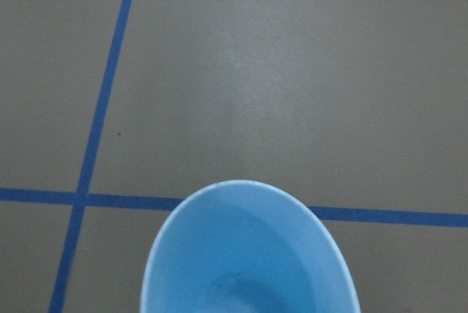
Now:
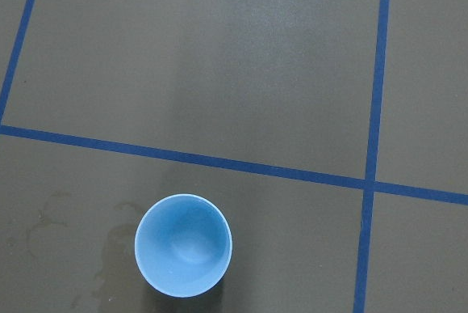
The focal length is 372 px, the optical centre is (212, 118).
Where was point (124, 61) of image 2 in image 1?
[244, 105]
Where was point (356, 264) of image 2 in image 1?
out of view
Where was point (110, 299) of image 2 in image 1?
out of view
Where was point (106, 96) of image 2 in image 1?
[229, 147]
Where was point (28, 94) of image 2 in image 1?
[124, 151]
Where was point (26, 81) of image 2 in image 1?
[119, 135]
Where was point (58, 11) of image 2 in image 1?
[153, 53]
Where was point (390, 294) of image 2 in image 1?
out of view
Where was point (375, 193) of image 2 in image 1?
out of view
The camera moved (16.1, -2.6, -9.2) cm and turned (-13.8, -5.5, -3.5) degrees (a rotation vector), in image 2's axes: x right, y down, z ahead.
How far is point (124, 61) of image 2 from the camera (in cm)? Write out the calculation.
Match in image 1: (244, 105)
Lens distortion: small
With the camera's turn undone = (244, 105) rotated by (13.8, 5.5, 3.5) degrees = (286, 15)
Shift in x = 286 - 124 = 162 px
Pixels from centre = 286 - 212 = 74 px
Depth = (focal length * move right - pixels from centre * move ahead) / shift = (372 * 16.1 - 74 * (-9.2)) / 162 = (5989.2 - (-680.8)) / 162 = 6670 / 162 = 41.2 cm
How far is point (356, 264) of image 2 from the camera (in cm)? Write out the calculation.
Match in image 1: out of view, so can't triangulate
Estimated depth ≈ 35.6 cm
